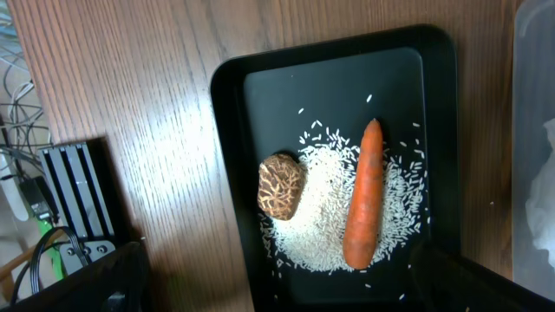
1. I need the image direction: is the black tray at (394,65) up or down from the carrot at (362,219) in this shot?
up
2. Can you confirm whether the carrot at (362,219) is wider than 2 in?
no
